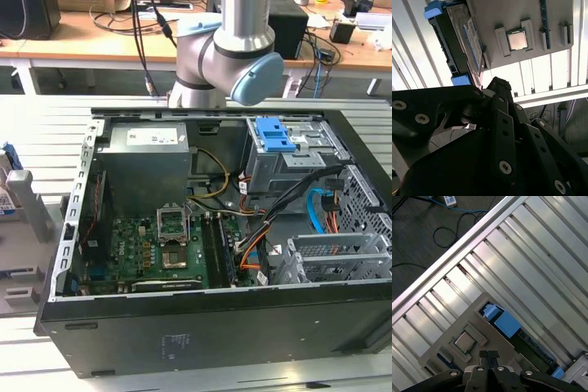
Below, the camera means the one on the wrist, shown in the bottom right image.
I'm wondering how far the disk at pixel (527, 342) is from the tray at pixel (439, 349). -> Roughly 19.1 centimetres.
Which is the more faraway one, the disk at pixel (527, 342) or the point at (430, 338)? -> The point at (430, 338).
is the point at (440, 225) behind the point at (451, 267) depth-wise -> Yep.
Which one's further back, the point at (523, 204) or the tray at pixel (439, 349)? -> The point at (523, 204).
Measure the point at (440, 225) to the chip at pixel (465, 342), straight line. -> Roughly 109.5 centimetres.
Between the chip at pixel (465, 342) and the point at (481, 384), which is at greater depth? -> The chip at pixel (465, 342).
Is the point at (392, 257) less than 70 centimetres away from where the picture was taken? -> Nope.
